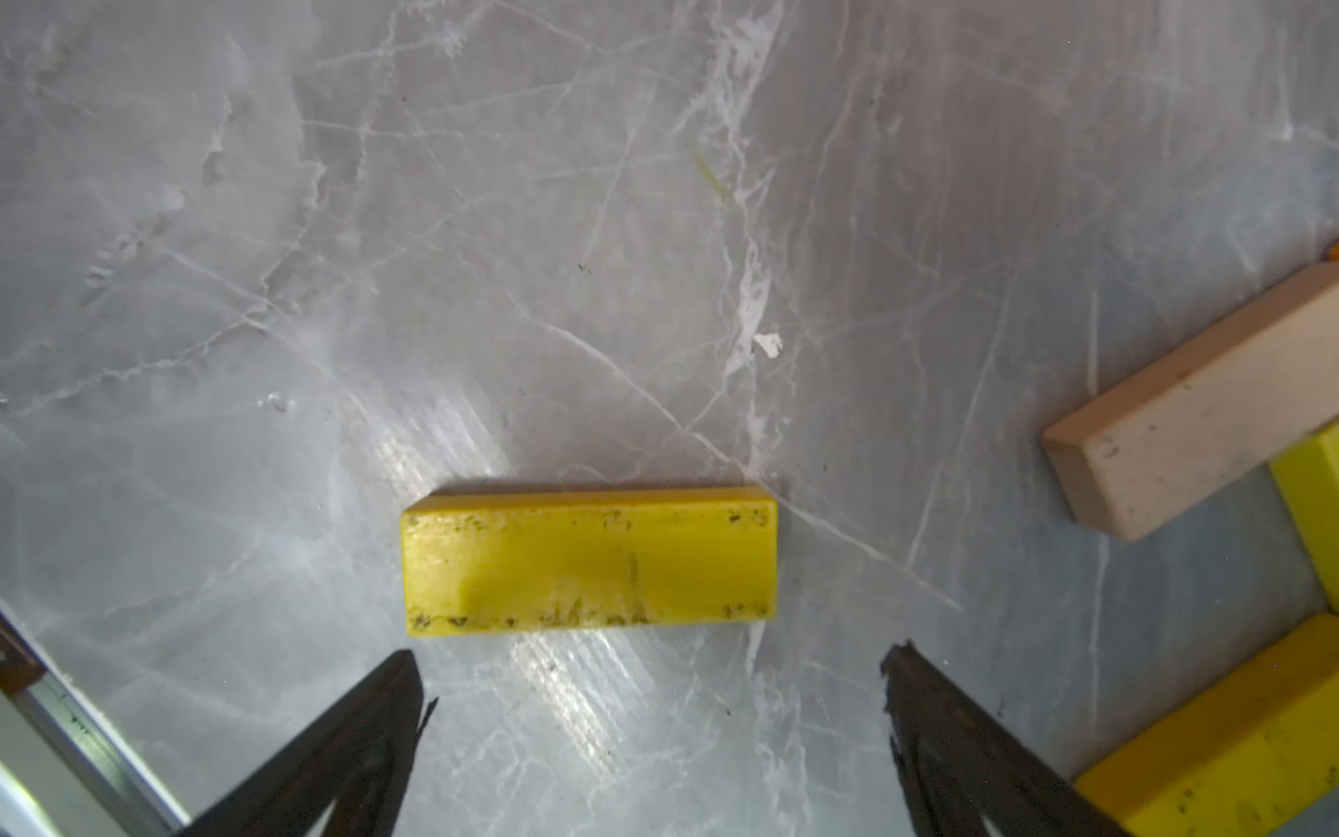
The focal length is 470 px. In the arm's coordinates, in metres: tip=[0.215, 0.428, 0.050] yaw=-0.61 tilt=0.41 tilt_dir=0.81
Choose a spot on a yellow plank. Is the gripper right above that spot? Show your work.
Yellow plank: pixel (588, 562)
Going straight down, the gripper lands at: (653, 626)
Gap right in the picture ≈ -0.015 m
Gap up in the picture ≈ 0.015 m
Picture right, in the arm's axes = (cos(yaw), sin(yaw)) = (cos(-0.61), sin(-0.61)) = (0.820, -0.573)
Picture up, in the arm's axes = (-sin(yaw), cos(yaw)) = (0.573, 0.820)
Move = gap right · picture right + gap up · picture up = -0.015 · (0.820, -0.573) + 0.015 · (0.573, 0.820) = (-0.004, 0.021) m
Target = tip + move = (0.215, 0.428) + (-0.004, 0.021) = (0.211, 0.449) m
Distance to move = √((-0.004)² + 0.021²) = 0.021 m
Lined up (within 0.02 m)? 0.021 ≥ 0.02, so no
